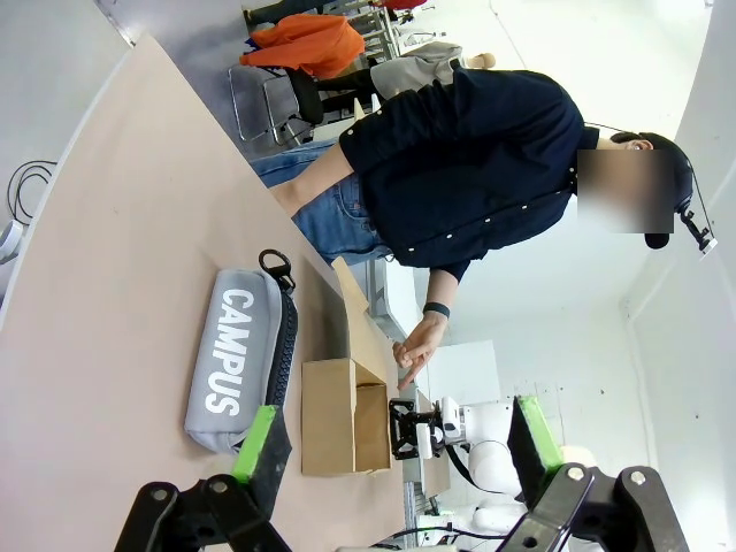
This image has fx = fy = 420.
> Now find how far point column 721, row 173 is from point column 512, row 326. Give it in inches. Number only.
89.7
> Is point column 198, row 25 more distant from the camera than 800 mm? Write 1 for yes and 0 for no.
1
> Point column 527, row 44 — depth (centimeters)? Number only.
224.8
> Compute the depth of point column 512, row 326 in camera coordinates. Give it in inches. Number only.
143.2
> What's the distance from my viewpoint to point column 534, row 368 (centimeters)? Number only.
342.3
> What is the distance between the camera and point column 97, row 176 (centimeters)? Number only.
31.3
